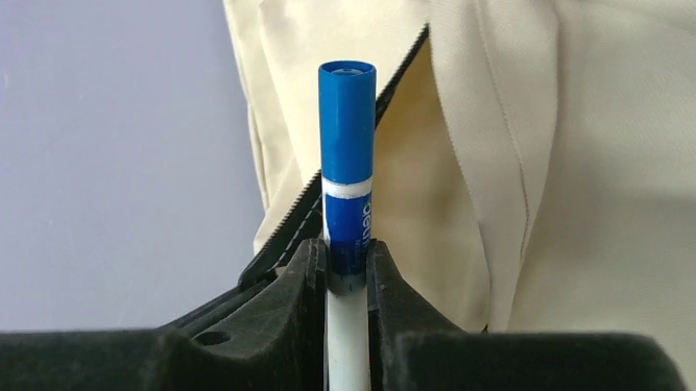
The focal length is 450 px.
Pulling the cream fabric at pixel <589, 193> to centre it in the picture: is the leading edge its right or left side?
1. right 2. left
2.
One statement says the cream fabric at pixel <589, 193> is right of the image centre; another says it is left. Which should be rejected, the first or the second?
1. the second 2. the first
1.
